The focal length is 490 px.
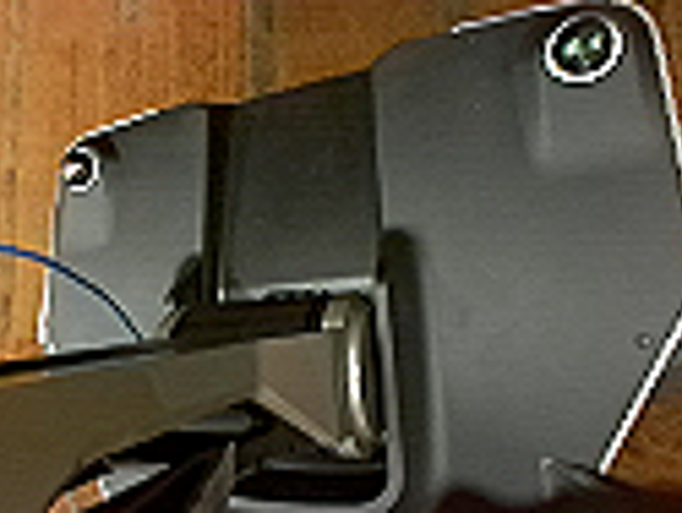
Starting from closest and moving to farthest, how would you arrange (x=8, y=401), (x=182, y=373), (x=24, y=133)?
(x=8, y=401)
(x=182, y=373)
(x=24, y=133)

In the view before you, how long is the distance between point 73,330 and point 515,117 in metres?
0.504

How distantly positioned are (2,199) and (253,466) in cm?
101.3

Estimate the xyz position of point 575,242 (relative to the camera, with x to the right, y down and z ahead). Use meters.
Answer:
(0.178, -0.010, 0.383)

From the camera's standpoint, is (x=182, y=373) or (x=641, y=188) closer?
(x=182, y=373)

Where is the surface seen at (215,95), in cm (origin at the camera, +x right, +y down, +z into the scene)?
(-21.7, -27.8, 84.2)

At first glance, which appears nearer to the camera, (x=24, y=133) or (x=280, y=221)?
(x=280, y=221)

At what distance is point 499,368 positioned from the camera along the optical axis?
38.0 centimetres

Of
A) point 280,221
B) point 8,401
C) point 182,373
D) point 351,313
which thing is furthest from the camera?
point 280,221

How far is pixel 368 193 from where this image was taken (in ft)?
1.551

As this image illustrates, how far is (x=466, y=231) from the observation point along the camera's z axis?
0.408 metres

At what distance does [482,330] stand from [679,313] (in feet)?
0.430

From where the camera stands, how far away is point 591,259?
0.378 m

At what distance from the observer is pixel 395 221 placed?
428 millimetres

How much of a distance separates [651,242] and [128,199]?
0.502 m

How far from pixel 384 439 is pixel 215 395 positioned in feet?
0.574

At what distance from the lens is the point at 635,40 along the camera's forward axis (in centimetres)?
39.1

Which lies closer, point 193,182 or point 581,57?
point 581,57

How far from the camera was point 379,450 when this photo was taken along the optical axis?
15.52 inches

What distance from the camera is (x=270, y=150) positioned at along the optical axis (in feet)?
1.756

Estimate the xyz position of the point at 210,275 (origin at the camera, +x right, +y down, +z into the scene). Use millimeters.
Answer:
(-134, 20, 499)

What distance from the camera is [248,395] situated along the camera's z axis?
262mm

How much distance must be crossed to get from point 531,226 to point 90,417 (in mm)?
338
